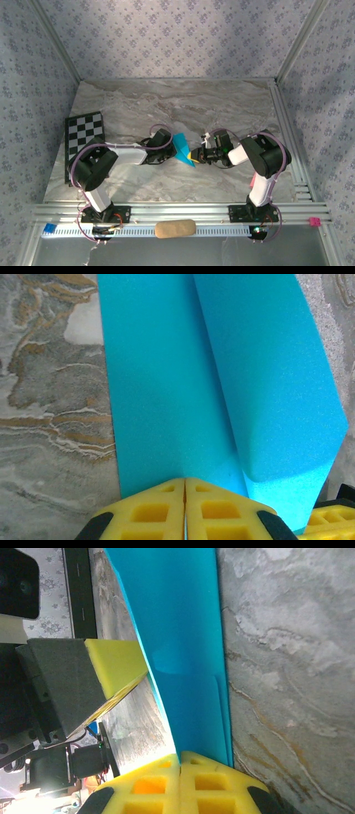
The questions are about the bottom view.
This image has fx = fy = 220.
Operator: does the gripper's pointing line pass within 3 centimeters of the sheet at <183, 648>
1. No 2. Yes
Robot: 1
